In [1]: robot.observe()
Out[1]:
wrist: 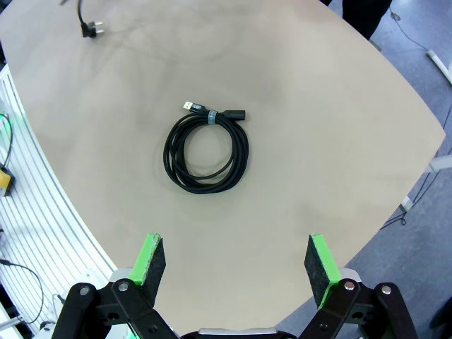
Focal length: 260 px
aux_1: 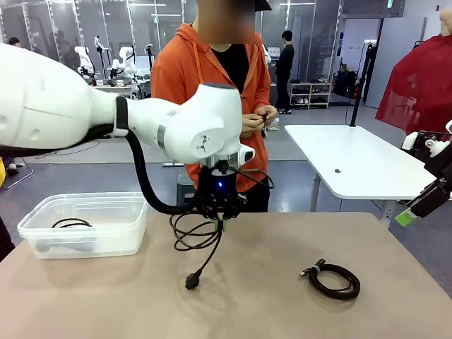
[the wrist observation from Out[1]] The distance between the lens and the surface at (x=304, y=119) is 38cm.
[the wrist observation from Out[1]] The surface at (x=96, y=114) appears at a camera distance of 41cm.
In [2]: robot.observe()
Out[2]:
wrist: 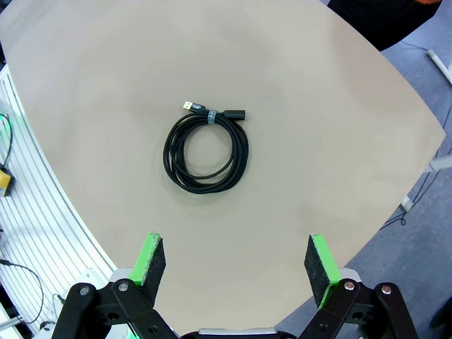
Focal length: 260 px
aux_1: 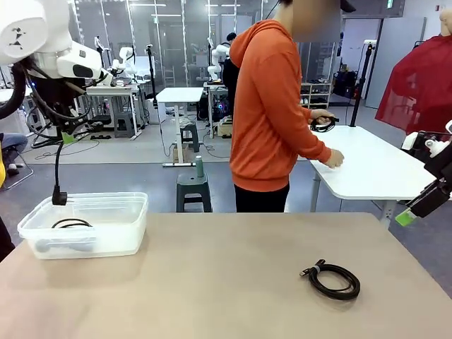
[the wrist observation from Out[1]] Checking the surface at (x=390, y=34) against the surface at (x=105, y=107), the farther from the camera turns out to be the surface at (x=390, y=34).
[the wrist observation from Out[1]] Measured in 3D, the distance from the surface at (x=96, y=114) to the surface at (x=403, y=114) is 54cm.
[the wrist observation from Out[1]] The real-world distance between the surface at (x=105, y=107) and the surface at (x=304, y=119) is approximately 34cm.
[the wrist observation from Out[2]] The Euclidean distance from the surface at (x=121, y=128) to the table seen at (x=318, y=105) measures 32cm.
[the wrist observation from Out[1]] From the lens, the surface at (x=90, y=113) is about 41cm away.
